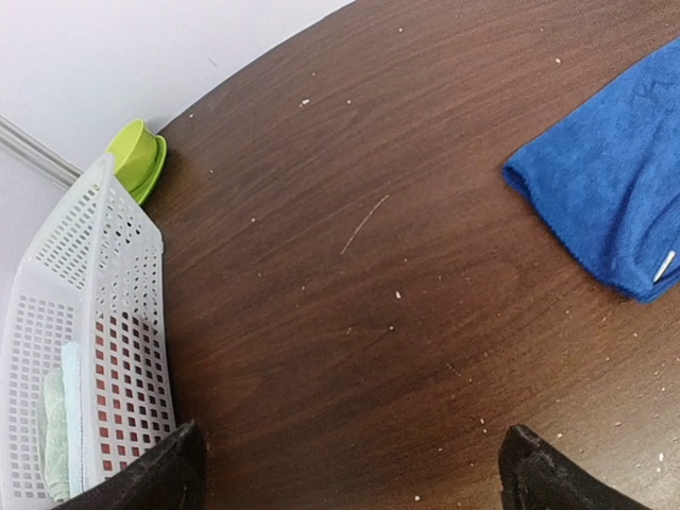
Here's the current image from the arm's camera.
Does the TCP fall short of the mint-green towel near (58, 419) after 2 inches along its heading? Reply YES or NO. YES
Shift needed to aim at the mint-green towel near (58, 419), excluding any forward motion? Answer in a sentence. Before approaching the mint-green towel near (58, 419), the arm must first move 11.3 inches to the left and 6.0 inches down.
